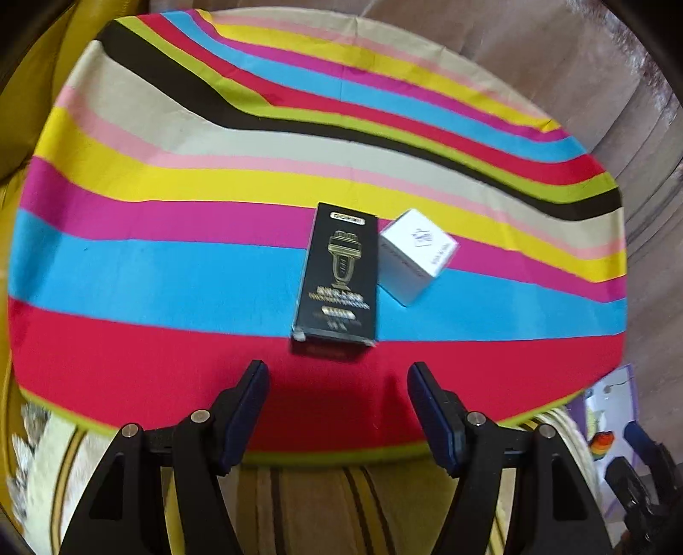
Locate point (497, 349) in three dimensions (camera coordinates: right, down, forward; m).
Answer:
(0.128, 0.043, 0.179)

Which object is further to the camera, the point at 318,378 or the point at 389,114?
the point at 389,114

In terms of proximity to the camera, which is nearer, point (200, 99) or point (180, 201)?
point (180, 201)

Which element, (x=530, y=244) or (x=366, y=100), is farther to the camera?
(x=366, y=100)

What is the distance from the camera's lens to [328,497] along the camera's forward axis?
0.316 feet

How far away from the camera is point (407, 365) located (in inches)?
6.14

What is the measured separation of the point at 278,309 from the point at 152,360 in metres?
0.08

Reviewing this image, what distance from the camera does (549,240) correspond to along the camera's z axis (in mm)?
303

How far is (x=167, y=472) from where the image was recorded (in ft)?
0.27

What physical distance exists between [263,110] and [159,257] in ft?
0.81

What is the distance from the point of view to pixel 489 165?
0.36 m

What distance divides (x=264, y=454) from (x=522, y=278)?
11.14 inches

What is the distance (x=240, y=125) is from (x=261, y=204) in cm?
14.5

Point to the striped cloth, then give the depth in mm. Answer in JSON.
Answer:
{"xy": [170, 265], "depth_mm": 149}

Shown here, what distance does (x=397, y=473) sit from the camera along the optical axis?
0.375ft

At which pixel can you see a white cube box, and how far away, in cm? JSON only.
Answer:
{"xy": [416, 255], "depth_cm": 14.5}

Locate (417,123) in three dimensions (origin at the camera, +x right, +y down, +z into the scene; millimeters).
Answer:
(134, -287, 359)

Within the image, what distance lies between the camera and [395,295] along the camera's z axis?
174 millimetres

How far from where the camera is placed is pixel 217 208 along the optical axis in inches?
7.10
